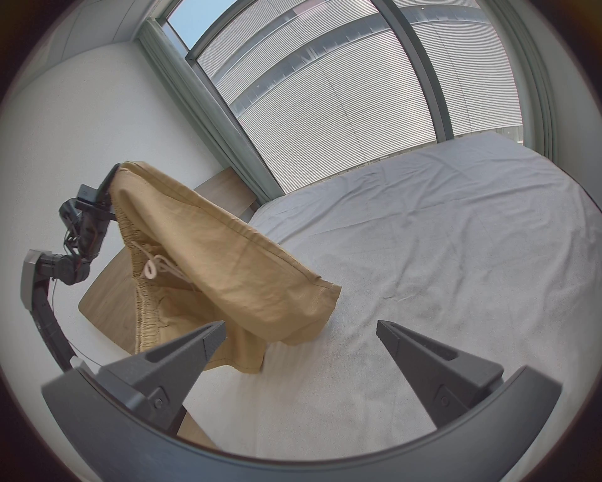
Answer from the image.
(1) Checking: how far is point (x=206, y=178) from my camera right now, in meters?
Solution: Roughly 1.179 m.
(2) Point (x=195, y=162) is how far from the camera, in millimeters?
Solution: Roughly 1108 mm.
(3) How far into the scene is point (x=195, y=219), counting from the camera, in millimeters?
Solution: Roughly 227 mm.
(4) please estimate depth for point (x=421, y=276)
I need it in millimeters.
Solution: Roughly 308 mm.
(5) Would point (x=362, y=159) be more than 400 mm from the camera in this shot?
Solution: Yes.
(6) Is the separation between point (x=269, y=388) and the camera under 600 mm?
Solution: Yes.
